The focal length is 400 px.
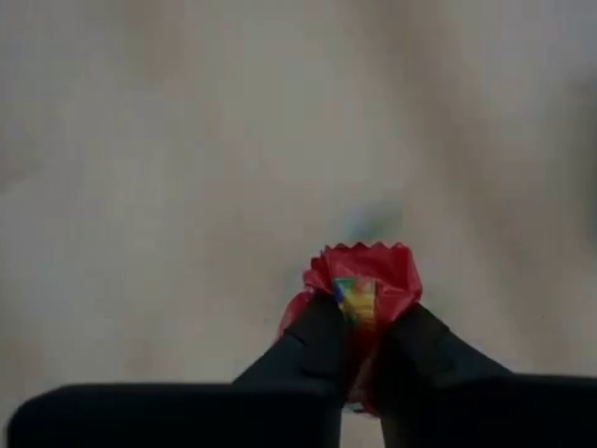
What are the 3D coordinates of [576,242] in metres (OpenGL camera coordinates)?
(0.164, -0.011, -0.234)

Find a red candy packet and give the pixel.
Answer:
(365, 276)

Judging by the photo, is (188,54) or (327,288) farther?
(188,54)

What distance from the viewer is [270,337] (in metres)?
0.220

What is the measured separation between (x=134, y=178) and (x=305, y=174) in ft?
0.298

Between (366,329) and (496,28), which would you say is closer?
(366,329)

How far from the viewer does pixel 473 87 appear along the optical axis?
0.756 feet

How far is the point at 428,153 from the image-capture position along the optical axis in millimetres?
228

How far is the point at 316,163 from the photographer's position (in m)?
0.223

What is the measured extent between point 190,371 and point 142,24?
18.7cm

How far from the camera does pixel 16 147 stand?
0.693 ft

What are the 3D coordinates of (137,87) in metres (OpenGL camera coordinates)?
(-0.086, 0.072, -0.216)

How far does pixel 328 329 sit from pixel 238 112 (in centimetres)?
17.0

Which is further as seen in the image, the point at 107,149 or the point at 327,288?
the point at 107,149

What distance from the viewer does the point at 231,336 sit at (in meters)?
0.219

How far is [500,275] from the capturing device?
0.756 feet

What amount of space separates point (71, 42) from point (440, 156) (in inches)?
8.22

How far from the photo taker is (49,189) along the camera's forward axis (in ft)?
0.697
